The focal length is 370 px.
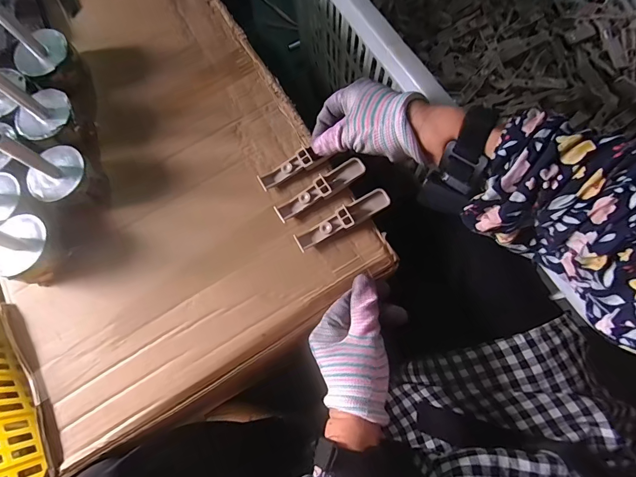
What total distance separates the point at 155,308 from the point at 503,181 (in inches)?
12.92

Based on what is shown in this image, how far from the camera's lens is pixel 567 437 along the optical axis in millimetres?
349

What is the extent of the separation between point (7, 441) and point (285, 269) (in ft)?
1.528

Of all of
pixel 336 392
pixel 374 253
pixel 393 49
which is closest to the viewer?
pixel 336 392

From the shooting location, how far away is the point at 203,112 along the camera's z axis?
16.73 inches

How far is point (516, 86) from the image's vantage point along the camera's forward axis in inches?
24.08

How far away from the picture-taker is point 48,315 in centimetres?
36.3

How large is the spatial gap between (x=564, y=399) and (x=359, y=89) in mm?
351

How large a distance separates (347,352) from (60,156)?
0.347 m

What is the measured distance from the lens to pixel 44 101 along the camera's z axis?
390 mm

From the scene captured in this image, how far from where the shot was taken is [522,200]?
0.916 ft

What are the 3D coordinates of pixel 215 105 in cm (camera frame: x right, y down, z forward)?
(-12.1, -15.7, 42.7)

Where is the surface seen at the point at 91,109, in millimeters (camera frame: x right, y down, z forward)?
(-273, -155, 431)

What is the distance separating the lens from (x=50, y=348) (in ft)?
1.161

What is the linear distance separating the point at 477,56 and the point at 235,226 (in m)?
0.561

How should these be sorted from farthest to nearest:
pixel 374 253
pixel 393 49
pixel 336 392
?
pixel 393 49, pixel 374 253, pixel 336 392

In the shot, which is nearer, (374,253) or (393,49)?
(374,253)

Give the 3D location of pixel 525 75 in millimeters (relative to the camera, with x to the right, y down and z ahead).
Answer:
(346, -273, 625)

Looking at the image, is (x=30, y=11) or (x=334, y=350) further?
(x=30, y=11)

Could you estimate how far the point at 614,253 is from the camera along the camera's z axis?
0.259 meters

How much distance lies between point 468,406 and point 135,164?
0.443m

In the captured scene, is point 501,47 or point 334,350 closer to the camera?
point 334,350

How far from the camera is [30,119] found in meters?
0.388
